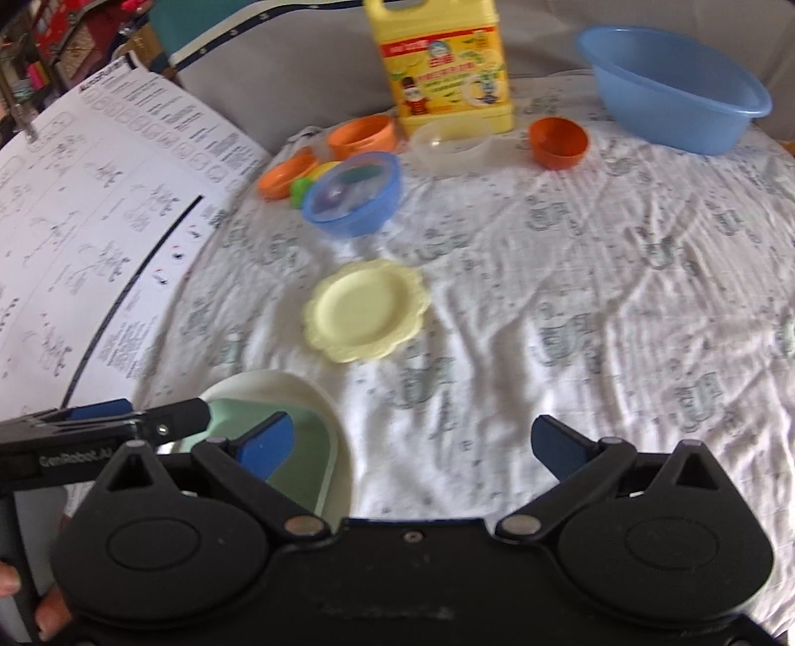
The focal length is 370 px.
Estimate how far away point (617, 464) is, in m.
0.073
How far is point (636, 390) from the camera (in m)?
0.197
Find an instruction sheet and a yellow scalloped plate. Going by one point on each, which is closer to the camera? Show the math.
Instruction sheet: at (130, 173), depth ~ 43.2 cm
Yellow scalloped plate: at (368, 308), depth ~ 28.7 cm
Comparison: 28.7 < 43.2
Closer to the camera: yellow scalloped plate
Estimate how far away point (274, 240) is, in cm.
39.9
